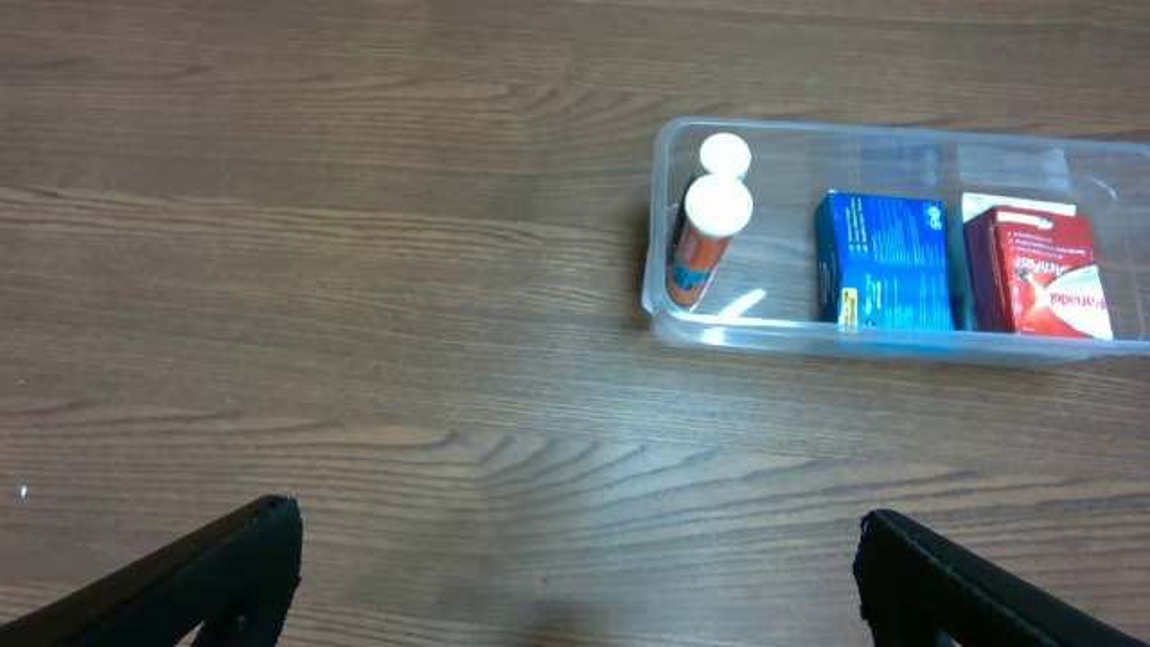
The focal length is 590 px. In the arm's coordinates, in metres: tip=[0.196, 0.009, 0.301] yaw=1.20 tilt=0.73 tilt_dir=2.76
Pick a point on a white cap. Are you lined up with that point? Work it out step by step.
White cap: pixel (721, 205)
Where the gripper would land if lowered straight down: (567, 499)
Error right in the image ~ 0.076 m
Error up in the image ~ 0.147 m
Image right, in the arm's axes = (cos(yaw), sin(yaw)) = (cos(1.20), sin(1.20)) = (0.362, 0.932)
Image up, in the arm's axes = (-sin(yaw), cos(yaw)) = (-0.932, 0.362)
Move = error right * image right + error up * image up = 0.076 * (0.362, 0.932) + 0.147 * (-0.932, 0.362) = (-0.109, 0.124) m
Goal = tip + move = (0.196, 0.009) + (-0.109, 0.124) = (0.087, 0.133) m
Length of the move = sqrt((-0.109)**2 + 0.124**2) = 0.165 m
Lined up (within 0.02 m)? 0.165 >= 0.02, so no
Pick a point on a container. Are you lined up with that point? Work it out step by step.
Container: pixel (931, 164)
Where the gripper would land if lowered straight down: (567, 499)
Error right in the image ~ 0.236 m
Error up in the image ~ 0.214 m
Image right, in the arm's axes = (cos(yaw), sin(yaw)) = (cos(1.20), sin(1.20)) = (0.362, 0.932)
Image up, in the arm's axes = (-sin(yaw), cos(yaw)) = (-0.932, 0.362)
Move = error right * image right + error up * image up = 0.236 * (0.362, 0.932) + 0.214 * (-0.932, 0.362) = (-0.114, 0.297) m
Goal = tip + move = (0.196, 0.009) + (-0.114, 0.297) = (0.082, 0.306) m
Length of the move = sqrt((-0.114)**2 + 0.297**2) = 0.318 m
Lined up (within 0.02 m)? 0.318 >= 0.02, so no
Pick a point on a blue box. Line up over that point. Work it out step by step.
Blue box: pixel (881, 234)
Where the gripper would land if lowered straight down: (567, 499)
Error right in the image ~ 0.217 m
Error up in the image ~ 0.180 m
Image right, in the arm's axes = (cos(yaw), sin(yaw)) = (cos(1.20), sin(1.20)) = (0.362, 0.932)
Image up, in the arm's axes = (-sin(yaw), cos(yaw)) = (-0.932, 0.362)
Move = error right * image right + error up * image up = 0.217 * (0.362, 0.932) + 0.180 * (-0.932, 0.362) = (-0.089, 0.267) m
Goal = tip + move = (0.196, 0.009) + (-0.089, 0.267) = (0.107, 0.276) m
Length of the move = sqrt((-0.089)**2 + 0.267**2) = 0.281 m
Lined up already (within 0.02 m)? 0.281 >= 0.02, so no
